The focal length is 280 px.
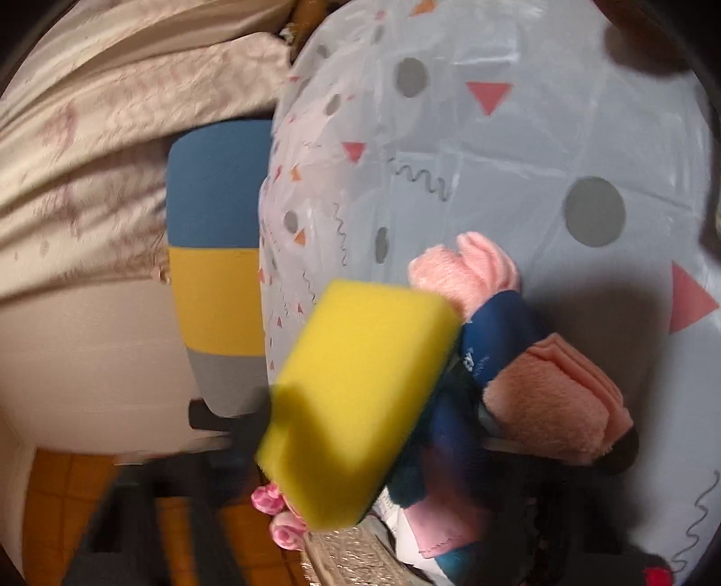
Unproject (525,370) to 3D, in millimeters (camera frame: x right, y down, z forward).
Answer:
(61, 20, 83)

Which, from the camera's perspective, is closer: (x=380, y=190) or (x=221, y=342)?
(x=380, y=190)

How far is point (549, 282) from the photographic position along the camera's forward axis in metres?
0.10

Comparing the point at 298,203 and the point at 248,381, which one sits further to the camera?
the point at 248,381

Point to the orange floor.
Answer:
(58,518)

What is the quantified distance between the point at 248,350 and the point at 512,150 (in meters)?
0.93

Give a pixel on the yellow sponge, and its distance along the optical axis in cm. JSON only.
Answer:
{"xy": [360, 400], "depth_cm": 9.3}

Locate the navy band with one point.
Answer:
(498, 336)

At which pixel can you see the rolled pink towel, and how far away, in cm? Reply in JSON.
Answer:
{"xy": [553, 396], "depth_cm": 7.3}

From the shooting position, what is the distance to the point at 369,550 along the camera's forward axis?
21.9 centimetres

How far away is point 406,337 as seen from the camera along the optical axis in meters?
0.10

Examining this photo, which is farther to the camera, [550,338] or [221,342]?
[221,342]

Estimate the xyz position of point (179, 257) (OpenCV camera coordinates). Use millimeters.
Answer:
(-545, -177, 725)

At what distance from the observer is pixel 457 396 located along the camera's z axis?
0.330ft

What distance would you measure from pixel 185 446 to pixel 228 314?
1149 mm

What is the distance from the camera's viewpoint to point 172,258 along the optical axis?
0.74 metres

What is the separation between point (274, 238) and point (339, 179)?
7.88 inches

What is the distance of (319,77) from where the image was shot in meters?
0.30

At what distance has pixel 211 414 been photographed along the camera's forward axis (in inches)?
44.86

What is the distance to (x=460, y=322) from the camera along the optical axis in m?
0.11

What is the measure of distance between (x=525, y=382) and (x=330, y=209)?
25.2cm
